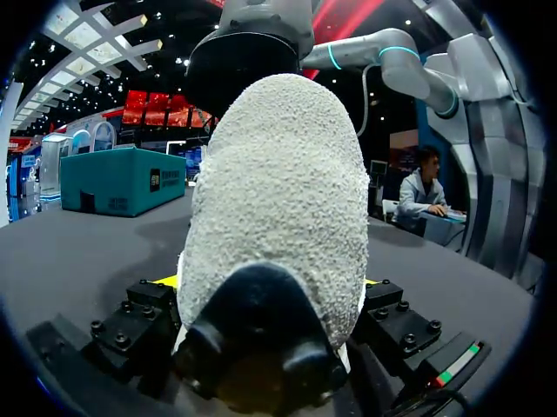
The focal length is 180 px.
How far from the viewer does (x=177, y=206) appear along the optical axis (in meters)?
0.449

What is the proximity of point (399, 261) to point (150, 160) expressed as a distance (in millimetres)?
514

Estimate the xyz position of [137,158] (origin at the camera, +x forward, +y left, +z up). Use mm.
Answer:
(290, 271, 100)

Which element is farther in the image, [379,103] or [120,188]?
[379,103]

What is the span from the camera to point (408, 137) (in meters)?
3.073

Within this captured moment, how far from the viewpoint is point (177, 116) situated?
4366mm

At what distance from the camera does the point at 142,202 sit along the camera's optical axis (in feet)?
1.079

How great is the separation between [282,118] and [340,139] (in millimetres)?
23

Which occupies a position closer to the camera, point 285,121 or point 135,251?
point 285,121

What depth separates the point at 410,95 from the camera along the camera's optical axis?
1.050ft

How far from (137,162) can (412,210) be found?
1.600m

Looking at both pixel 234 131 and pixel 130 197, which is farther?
pixel 130 197

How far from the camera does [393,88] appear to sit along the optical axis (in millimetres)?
323

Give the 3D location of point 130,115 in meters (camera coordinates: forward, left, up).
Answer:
(3.726, 4.232, 2.739)

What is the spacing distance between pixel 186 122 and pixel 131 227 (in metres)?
5.440

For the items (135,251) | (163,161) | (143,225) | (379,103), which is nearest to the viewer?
(135,251)

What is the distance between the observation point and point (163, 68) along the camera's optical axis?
3.189m

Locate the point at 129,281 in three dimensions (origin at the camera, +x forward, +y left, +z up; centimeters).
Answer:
(11.8, 12.9, -6.6)

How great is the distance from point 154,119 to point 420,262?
5.963 meters

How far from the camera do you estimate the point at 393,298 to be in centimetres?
6.0

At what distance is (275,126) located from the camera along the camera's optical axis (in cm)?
6.0

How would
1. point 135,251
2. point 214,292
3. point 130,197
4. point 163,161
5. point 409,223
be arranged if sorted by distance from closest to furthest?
point 214,292 < point 135,251 < point 130,197 < point 163,161 < point 409,223

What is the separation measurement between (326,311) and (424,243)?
364 millimetres
